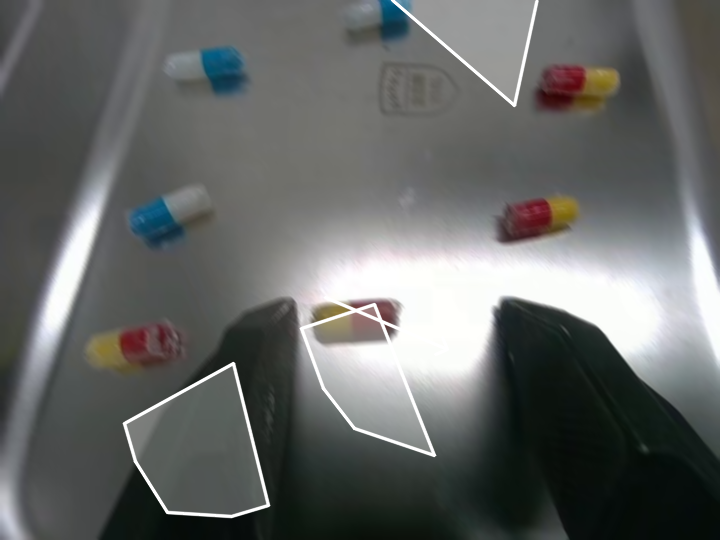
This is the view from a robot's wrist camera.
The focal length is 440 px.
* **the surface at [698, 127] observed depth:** 0.12 m
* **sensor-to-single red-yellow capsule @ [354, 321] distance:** 0.10 m
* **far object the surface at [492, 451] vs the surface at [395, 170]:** the surface at [395, 170]
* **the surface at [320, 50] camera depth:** 0.14 m
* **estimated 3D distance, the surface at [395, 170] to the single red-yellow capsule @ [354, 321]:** 0.05 m
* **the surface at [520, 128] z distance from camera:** 0.13 m
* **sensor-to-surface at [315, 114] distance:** 0.13 m
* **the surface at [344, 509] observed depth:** 0.10 m
